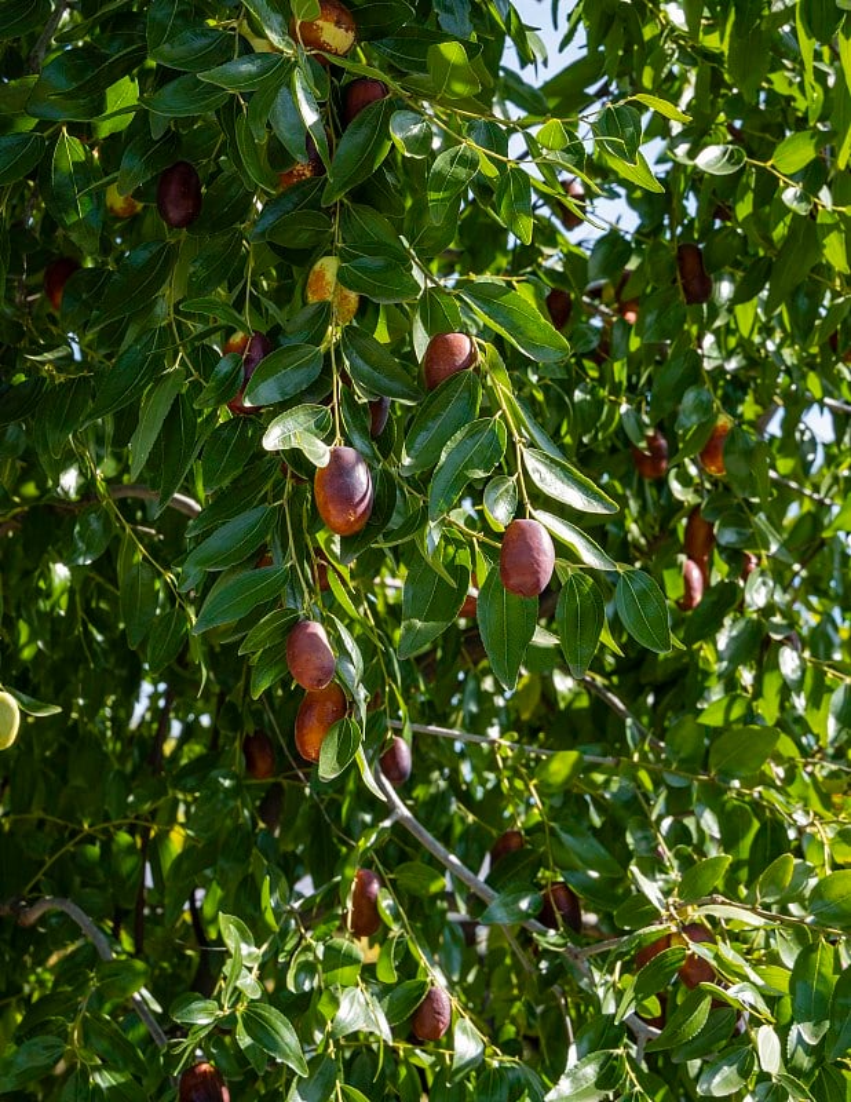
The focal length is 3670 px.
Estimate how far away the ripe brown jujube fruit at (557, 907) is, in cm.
174.4
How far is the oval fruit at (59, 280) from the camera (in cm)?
172.4
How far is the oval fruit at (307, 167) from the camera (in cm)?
144.5
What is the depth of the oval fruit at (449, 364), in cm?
137.3
